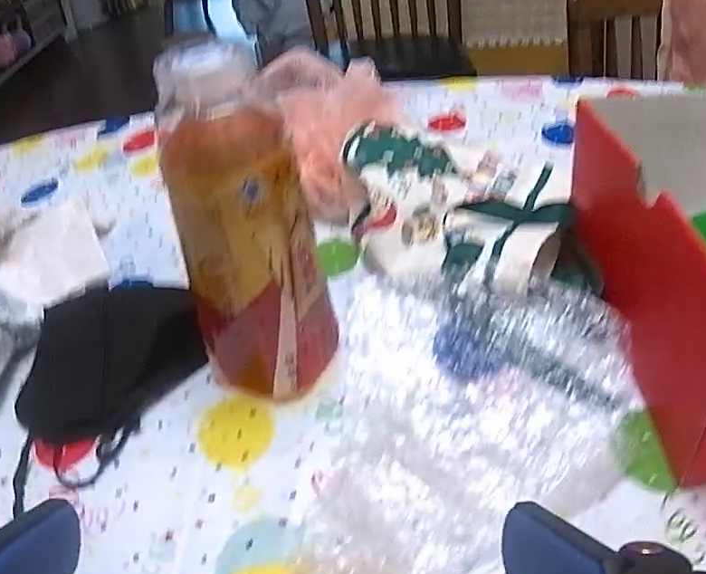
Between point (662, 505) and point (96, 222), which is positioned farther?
point (96, 222)

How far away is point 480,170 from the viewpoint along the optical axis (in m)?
0.448

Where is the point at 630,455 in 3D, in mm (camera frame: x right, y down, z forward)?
(139, 80, 308)

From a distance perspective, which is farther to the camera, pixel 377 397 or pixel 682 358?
pixel 377 397

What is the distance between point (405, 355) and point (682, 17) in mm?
953

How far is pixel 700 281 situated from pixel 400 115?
11.51 inches

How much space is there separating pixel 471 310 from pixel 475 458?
98 mm

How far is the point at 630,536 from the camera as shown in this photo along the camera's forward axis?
27.3 cm

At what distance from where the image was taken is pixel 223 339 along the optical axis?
1.139ft

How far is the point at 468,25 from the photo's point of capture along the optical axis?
1859 millimetres

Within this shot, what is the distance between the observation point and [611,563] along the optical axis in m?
0.089

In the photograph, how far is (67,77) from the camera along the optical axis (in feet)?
11.292

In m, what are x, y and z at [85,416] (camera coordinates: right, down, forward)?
(-0.150, 0.071, 0.354)

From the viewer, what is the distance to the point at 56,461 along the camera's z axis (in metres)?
0.344

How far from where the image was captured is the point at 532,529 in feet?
0.368

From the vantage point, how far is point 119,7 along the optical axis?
4.353m

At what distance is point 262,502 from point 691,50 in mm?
1073

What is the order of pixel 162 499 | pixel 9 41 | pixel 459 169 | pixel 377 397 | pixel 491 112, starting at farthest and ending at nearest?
pixel 9 41
pixel 491 112
pixel 459 169
pixel 377 397
pixel 162 499

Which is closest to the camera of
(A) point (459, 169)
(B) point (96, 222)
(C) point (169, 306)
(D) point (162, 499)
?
(D) point (162, 499)

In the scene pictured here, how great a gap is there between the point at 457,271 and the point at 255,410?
141 millimetres

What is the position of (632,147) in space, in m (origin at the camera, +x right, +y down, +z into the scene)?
(0.179, -0.091, 0.401)

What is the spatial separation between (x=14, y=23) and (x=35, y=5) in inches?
11.68

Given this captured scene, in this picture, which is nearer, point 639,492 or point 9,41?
point 639,492
